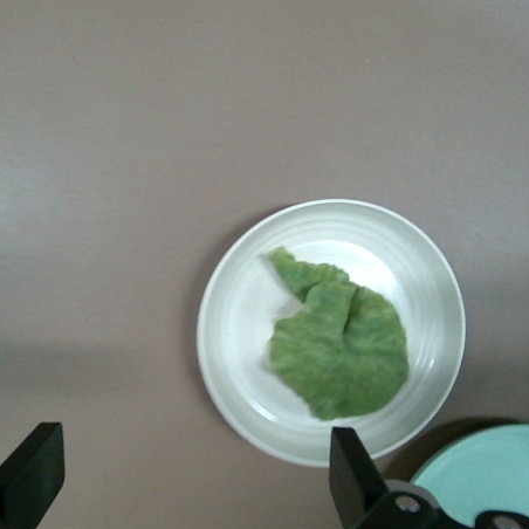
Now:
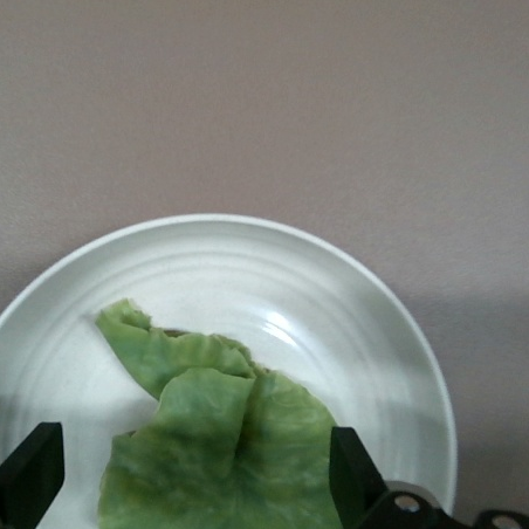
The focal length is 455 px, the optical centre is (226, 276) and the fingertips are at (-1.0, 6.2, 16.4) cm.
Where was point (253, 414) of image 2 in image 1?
[353, 308]
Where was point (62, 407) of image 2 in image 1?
[247, 305]
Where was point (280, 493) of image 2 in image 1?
[367, 352]
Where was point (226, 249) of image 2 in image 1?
[338, 218]
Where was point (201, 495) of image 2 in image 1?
[325, 351]
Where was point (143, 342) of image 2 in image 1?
[294, 268]
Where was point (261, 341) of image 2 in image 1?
[355, 269]
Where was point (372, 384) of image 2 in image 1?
[419, 296]
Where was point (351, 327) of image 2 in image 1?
[407, 262]
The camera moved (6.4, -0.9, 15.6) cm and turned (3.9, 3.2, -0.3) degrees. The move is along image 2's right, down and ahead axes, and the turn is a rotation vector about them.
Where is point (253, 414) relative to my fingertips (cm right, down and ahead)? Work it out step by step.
In image 1: (353, 308)
Lens distortion: small
Corrected for the turn = (353, 308) rotated by (-3.9, -3.2, 0.3) degrees = (327, 339)
Shift in y = 339 - 414 = -75 px
Pixels from centre = 339 - 276 = 63 px
Depth = (focal length · move down - pixels from centre · move ahead) / shift = (455 · (-0.9) - 63 · 15.6) / (-75) = (-409.5 - 982.8) / (-75) = -1392.3 / (-75) = 18.6 cm
Right of the camera = (x - centre x) · depth / focal length = (253 - 226) · 18.6 / 455 = 1.1 cm
Down from the camera = (y - centre y) · depth / focal length = (414 - 276) · 18.6 / 455 = 5.6 cm
Offset = (right, down, depth) - fingertips = (1.1, 5.6, 18.6) - (-1.0, 6.2, 16.4) = (2.1, -0.6, 2.2) cm
Between the fingers? no
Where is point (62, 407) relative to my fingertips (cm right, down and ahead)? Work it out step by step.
In image 1: (247, 305)
Lens distortion: small
Corrected for the turn = (247, 305) rotated by (-3.9, -3.2, 0.3) degrees = (221, 336)
Shift in x = 221 - 62 = 159 px
Pixels from centre = 221 - 226 = -5 px
Depth = (focal length · move right - pixels from centre · move ahead) / shift = (455 · 6.4 - (-5) · 15.6) / 159 = (2912 - (-78)) / 159 = 2990 / 159 = 18.8 cm
Right of the camera = (x - centre x) · depth / focal length = (62 - 226) · 18.8 / 455 = -6.8 cm
Down from the camera = (y - centre y) · depth / focal length = (407 - 276) · 18.8 / 455 = 5.4 cm
Offset = (right, down, depth) - fingertips = (-6.8, 5.4, 18.8) - (-1.0, 6.2, 16.4) = (-5.8, -0.8, 2.4) cm
Between the fingers? no
